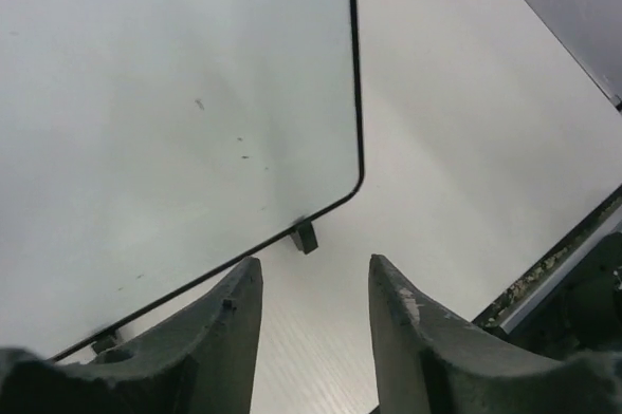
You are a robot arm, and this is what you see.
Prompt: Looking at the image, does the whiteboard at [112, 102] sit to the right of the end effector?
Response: No.

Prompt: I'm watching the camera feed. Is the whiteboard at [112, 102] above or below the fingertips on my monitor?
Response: Above.

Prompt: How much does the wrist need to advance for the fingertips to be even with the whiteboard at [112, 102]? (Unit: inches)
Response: 4.2 inches.

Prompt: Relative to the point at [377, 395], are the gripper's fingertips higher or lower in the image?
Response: Higher.

